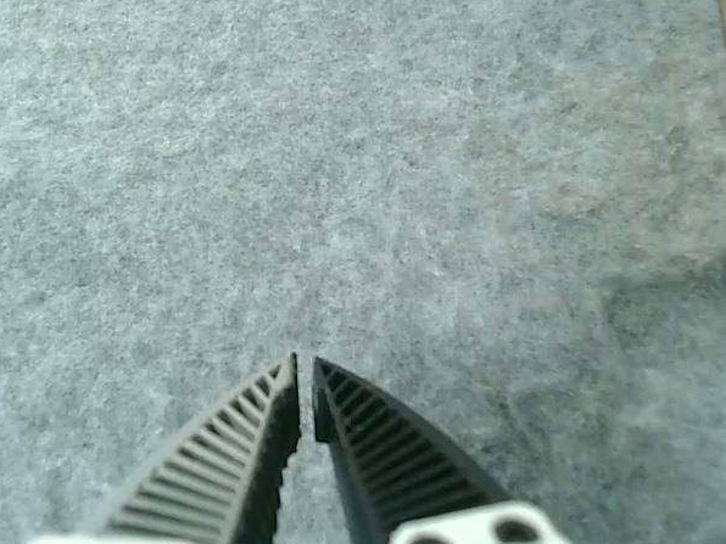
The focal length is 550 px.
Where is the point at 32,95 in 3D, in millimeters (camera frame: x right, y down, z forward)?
(-158, -84, 263)

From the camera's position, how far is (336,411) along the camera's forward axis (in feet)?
0.36

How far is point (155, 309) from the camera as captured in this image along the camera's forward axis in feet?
0.72

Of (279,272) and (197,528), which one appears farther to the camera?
(279,272)

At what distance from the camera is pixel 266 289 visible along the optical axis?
0.714 feet

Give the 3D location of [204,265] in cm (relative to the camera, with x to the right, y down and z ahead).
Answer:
(-6.5, -0.2, 22.4)

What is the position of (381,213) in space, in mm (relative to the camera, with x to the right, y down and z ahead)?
(8, -24, 222)

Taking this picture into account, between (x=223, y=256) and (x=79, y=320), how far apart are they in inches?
2.52

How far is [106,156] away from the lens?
0.25 meters

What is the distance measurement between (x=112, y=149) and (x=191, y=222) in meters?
0.06

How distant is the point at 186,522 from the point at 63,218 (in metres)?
0.20

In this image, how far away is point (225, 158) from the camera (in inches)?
9.42

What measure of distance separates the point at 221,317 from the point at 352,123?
99 millimetres

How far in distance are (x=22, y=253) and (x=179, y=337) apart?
84 mm

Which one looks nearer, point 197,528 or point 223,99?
point 197,528

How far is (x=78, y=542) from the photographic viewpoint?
70 mm

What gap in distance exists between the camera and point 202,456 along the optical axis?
90mm

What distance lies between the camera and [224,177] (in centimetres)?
23.6

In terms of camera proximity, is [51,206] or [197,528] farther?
[51,206]

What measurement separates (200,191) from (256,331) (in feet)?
0.22

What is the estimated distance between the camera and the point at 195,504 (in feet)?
0.27
